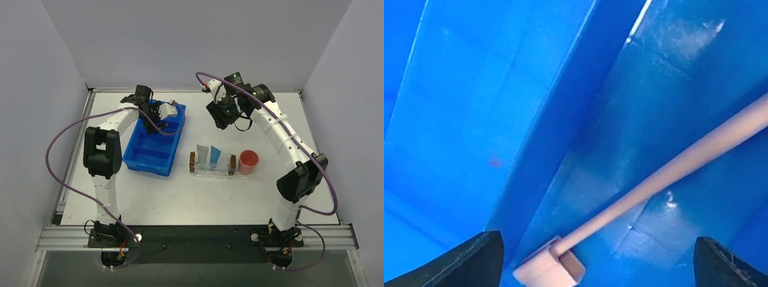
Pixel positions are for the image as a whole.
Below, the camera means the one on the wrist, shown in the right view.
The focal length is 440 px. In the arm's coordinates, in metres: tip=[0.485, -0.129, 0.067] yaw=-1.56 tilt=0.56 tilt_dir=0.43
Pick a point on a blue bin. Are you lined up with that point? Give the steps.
Blue bin: pixel (401, 89)
Going straight down, the gripper lands at: (623, 205)
Gap right in the image: about -0.105 m
Gap up in the image: about 0.042 m
Image right, in the arm's axes = (cos(yaw), sin(yaw)) = (cos(-1.56), sin(-1.56)) = (0.011, -1.000)
Image up, in the arm's axes = (-sin(yaw), cos(yaw)) = (1.000, 0.011)
Move = gap right * image right + gap up * image up = -0.105 * (0.011, -1.000) + 0.042 * (1.000, 0.011) = (0.041, 0.105) m
New position = tip + move = (0.485, -0.129) + (0.041, 0.105) = (0.526, -0.024) m
Distance to move = sqrt(0.041^2 + 0.105^2) = 0.113 m
Lined up (within 0.02 m)? 0.113 >= 0.02, so no
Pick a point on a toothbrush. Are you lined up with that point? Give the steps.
Toothbrush: pixel (726, 135)
Going straight down, the gripper lands at: (623, 205)
Gap right in the image: about 0.039 m
Gap up in the image: about 0.032 m
Image right, in the arm's axes = (cos(yaw), sin(yaw)) = (cos(-1.56), sin(-1.56)) = (0.011, -1.000)
Image up, in the arm's axes = (-sin(yaw), cos(yaw)) = (1.000, 0.011)
Move = gap right * image right + gap up * image up = 0.039 * (0.011, -1.000) + 0.032 * (1.000, 0.011) = (0.032, -0.039) m
New position = tip + move = (0.485, -0.129) + (0.032, -0.039) = (0.517, -0.168) m
Distance to move = sqrt(0.032^2 + (-0.039)^2) = 0.050 m
Lined up (within 0.02 m)? 0.050 >= 0.02, so no
